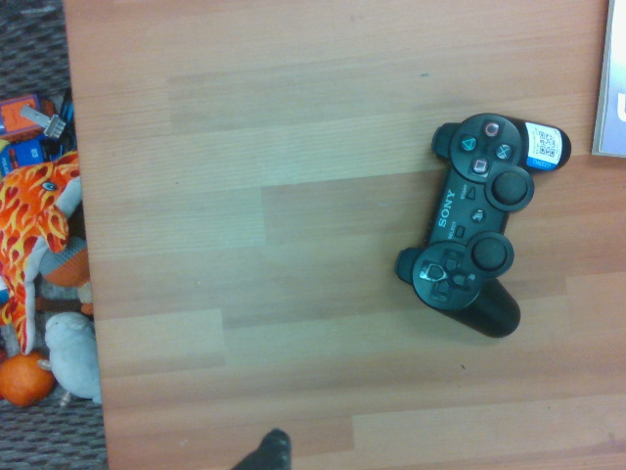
**Question:** Depth estimate for the gamepad located at column 478, row 225, please. I need it in centimeters. Number only.
**Answer:** 37.6

**Question:** Need depth of the spot at pixel column 565, row 410 from the camera. I need it in centimeters. Number only.
**Answer:** 41.6

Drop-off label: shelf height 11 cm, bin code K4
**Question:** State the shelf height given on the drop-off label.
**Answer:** 11 cm

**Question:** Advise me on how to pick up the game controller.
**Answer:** Grip it gently around its body or one of its handles, without pressing on the thumbsticks.

**Question:** How far does the spot at pixel column 277, row 107 lie from the point of view of this shot, in centimeters? Number only.
**Answer:** 42.3

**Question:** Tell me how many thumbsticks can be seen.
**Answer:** There are two thumbsticks.

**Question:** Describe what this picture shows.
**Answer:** A black Sony game controller lies on a wood-patterned surface, with colourful toys and other items off to the left and the edge of a flat object at the upper right.

**Question:** Is the separation between the spot at pixel column 373, row 334 and the camera under 61 centimeters?
**Answer:** Yes.

